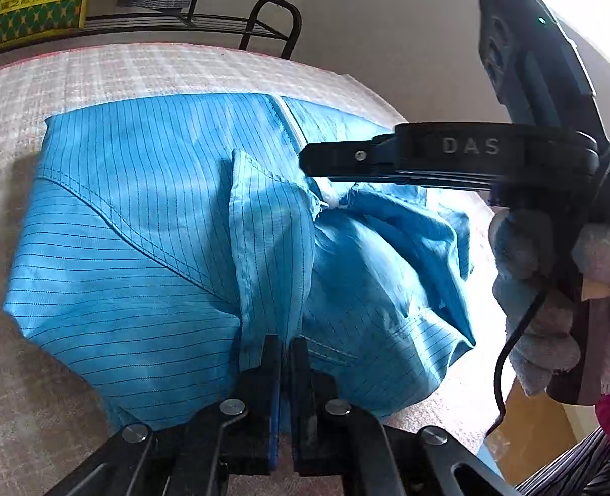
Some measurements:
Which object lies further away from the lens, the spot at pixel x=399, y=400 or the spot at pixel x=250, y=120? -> The spot at pixel x=250, y=120.
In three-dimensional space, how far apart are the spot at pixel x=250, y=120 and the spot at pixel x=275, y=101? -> About 1.6 inches.
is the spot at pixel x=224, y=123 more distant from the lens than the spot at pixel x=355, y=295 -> Yes.
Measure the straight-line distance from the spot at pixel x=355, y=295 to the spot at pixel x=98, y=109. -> About 8.7 inches.
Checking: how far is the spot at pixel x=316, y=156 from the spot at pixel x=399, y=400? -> About 5.6 inches.
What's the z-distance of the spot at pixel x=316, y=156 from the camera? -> About 6.5 inches.
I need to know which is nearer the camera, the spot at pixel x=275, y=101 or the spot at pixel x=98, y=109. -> The spot at pixel x=98, y=109.
